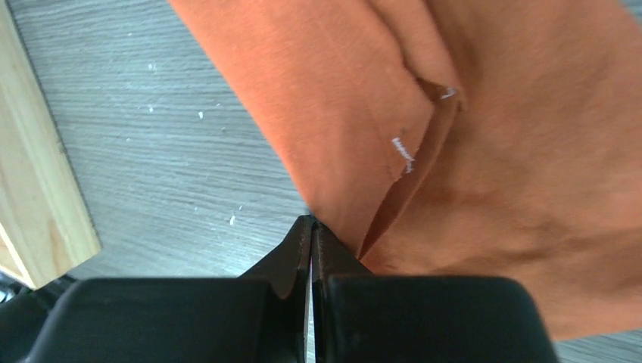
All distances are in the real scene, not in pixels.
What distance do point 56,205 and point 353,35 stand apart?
0.784 feet

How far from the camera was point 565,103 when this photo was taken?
0.289 ft

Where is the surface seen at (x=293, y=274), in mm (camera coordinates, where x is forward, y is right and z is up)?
(82, -6, -22)

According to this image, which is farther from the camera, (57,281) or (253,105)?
(57,281)

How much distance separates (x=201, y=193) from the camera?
179 millimetres

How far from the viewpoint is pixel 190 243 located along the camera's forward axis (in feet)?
0.670

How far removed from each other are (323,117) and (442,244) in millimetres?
65

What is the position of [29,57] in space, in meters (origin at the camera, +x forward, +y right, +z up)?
(0.198, -0.175, 0.079)

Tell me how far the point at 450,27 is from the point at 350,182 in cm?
5.8

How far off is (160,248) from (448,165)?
0.196 metres

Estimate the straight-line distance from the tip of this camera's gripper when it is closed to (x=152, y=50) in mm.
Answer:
110

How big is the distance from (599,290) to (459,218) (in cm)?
4.5

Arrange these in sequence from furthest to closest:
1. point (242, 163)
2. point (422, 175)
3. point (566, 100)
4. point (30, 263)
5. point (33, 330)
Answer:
point (33, 330) > point (30, 263) > point (242, 163) > point (422, 175) > point (566, 100)

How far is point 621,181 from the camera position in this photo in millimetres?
88

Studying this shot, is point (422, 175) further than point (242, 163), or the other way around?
point (242, 163)

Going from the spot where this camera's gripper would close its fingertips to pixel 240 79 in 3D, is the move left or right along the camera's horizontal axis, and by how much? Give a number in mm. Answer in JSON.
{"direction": "left", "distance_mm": 26}

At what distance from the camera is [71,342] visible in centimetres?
3.0

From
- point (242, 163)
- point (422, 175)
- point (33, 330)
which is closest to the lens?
point (422, 175)

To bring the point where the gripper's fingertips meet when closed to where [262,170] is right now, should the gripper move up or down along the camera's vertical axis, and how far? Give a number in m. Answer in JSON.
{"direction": "up", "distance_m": 0.025}

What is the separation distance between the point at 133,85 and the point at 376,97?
0.132 meters

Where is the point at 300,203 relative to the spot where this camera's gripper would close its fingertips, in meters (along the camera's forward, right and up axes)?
(0.000, -0.004, 0.010)

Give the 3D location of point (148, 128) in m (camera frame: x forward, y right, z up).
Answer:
(0.177, -0.091, 0.031)

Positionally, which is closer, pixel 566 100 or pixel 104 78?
pixel 566 100

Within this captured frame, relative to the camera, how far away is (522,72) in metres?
0.090

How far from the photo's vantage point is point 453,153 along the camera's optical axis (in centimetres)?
10.7

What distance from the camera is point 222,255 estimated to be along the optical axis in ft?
0.638

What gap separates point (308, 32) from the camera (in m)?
0.106
